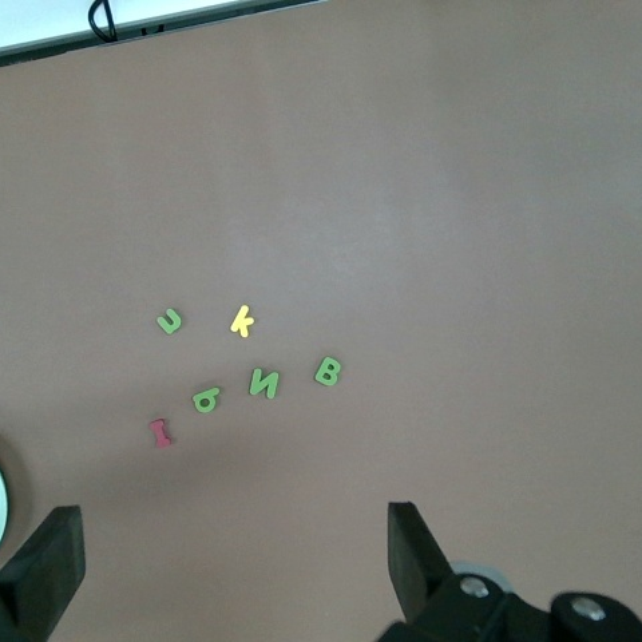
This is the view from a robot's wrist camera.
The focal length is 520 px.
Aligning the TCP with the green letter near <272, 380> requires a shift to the right.
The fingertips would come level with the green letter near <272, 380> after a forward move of 0.44 m.
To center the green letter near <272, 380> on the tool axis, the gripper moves 0.02 m to the right and 0.06 m down.
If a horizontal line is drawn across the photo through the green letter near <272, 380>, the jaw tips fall below it.
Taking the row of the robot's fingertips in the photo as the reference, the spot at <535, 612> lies below it.
